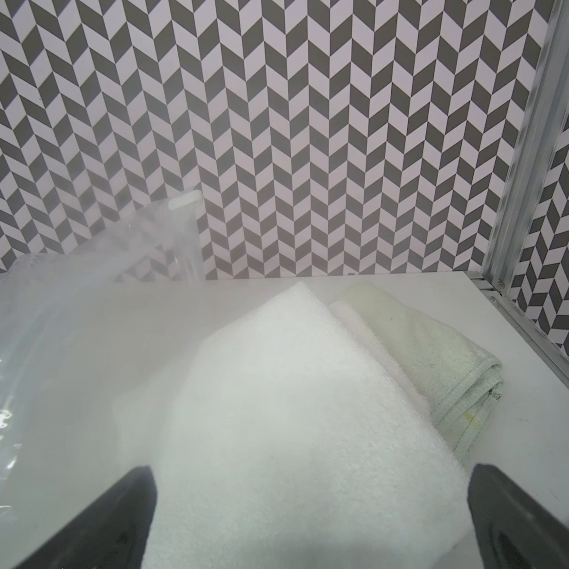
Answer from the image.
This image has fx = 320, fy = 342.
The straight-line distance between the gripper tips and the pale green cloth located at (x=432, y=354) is 24.5 cm.
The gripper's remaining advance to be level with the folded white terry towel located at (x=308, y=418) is 7.0 cm.
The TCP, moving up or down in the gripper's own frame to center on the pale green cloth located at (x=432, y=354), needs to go 9.6 cm down.
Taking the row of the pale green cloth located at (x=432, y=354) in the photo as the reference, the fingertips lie below it.
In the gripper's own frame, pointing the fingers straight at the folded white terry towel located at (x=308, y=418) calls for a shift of 1.6 cm right and 5.6 cm down.
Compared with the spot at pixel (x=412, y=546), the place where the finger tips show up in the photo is higher.
